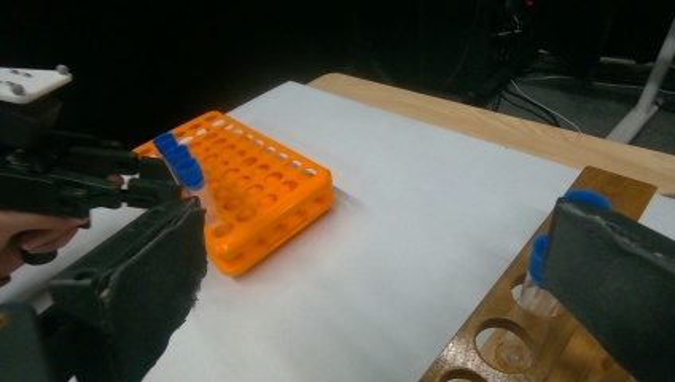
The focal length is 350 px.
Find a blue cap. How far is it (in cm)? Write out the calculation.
Location: (188, 171)
Opposite edges: (183, 160), (197, 188)
Apparent span = √((197 - 183)² + (188 - 160)²) = 31 px
Actual span ≈ 2.2 cm
Distance = focal length × actual span / apparent span = 350 × 2.2 / 31 = 24.8 cm
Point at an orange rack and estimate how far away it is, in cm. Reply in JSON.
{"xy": [271, 187], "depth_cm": 31.3}
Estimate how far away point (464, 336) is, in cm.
14.6
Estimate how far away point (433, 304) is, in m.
0.25
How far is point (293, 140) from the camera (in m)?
0.46
